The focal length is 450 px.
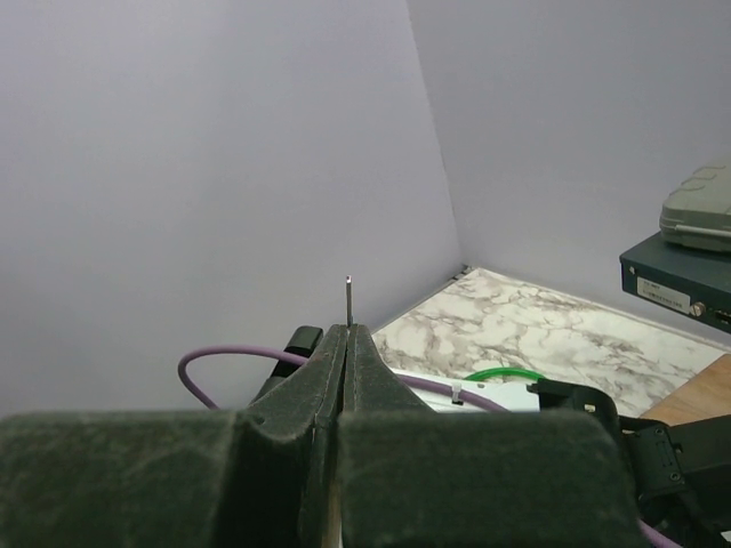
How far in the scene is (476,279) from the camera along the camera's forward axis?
3.464 feet

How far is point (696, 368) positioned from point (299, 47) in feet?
2.708

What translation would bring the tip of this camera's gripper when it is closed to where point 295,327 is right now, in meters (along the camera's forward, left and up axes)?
(0.774, 0.145, -0.084)

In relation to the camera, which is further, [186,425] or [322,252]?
[322,252]

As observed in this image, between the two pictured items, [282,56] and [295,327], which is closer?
[282,56]

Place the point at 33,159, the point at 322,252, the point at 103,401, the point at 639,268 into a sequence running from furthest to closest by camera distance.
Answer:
1. the point at 322,252
2. the point at 103,401
3. the point at 33,159
4. the point at 639,268

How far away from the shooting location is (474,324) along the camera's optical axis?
2.969 ft

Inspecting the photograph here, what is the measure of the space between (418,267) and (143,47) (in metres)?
0.694

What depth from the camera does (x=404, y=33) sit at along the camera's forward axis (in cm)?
89.1

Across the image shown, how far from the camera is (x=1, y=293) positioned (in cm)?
63.1

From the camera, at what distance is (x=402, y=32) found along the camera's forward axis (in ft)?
2.911

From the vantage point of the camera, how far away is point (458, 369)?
0.807m

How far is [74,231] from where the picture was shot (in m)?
0.661

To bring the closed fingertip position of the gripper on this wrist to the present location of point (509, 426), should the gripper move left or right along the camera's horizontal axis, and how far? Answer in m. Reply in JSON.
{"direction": "right", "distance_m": 0.017}

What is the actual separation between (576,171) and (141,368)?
0.823 m

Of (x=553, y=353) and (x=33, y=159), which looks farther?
(x=553, y=353)

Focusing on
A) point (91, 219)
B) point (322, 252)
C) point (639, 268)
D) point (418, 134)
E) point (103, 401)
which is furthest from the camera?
point (418, 134)

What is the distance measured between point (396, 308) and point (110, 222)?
0.624m

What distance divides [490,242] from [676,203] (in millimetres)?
641

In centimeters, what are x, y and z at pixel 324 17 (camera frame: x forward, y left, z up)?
(79.0, 7.7, 46.0)

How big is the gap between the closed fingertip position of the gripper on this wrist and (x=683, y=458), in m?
0.287

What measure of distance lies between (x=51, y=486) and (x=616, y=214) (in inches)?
33.25

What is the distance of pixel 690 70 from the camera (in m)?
0.564

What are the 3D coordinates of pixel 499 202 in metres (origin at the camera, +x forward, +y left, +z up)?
(0.951, -0.278, 0.157)

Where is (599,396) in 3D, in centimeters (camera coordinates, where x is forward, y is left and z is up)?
(32.7, -16.9, -8.8)

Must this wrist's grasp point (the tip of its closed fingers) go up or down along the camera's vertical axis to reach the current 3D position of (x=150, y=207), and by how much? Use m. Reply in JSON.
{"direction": "up", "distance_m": 0.130}

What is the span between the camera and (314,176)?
2.820 ft
